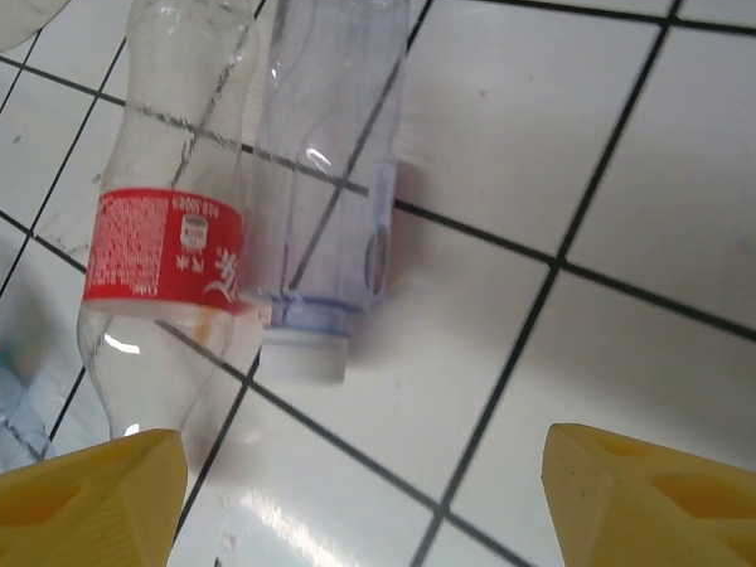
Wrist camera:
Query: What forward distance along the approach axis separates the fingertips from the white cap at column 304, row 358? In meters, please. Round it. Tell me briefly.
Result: Still 0.07 meters.
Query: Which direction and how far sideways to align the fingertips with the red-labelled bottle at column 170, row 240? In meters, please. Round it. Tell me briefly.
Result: About 0.07 meters to the left, I think.
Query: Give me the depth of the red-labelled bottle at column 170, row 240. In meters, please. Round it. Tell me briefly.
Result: 0.19 meters from the camera.
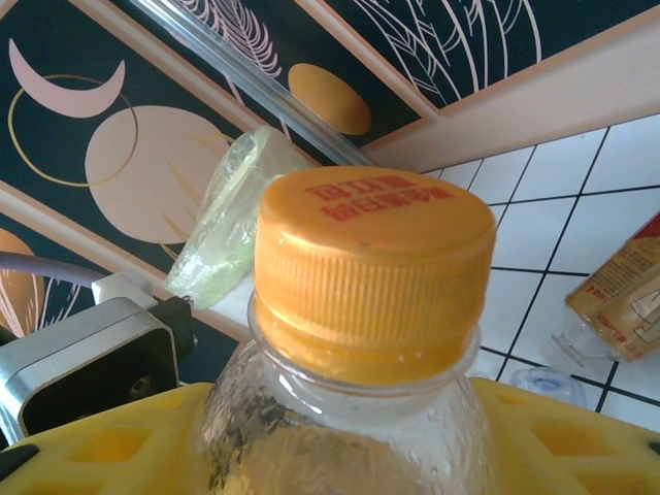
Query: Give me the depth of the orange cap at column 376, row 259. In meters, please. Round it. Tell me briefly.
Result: 0.06 meters from the camera.
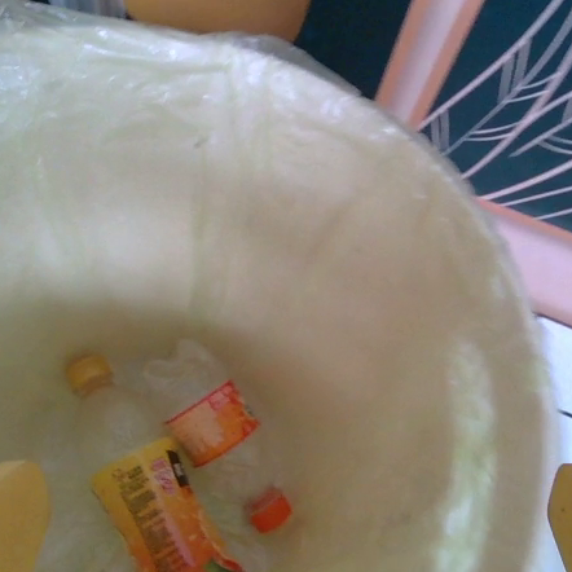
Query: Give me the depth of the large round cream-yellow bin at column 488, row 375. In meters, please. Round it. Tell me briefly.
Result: 0.18 meters from the camera.
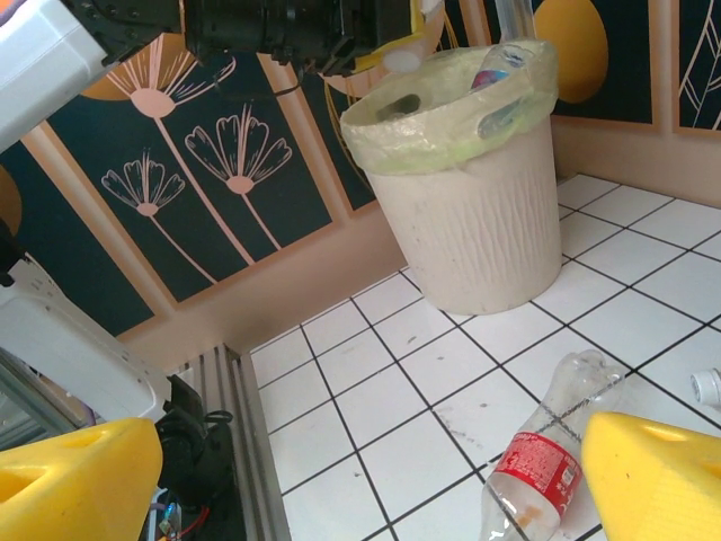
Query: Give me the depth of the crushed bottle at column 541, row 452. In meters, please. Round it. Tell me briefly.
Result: 0.37 meters from the camera.
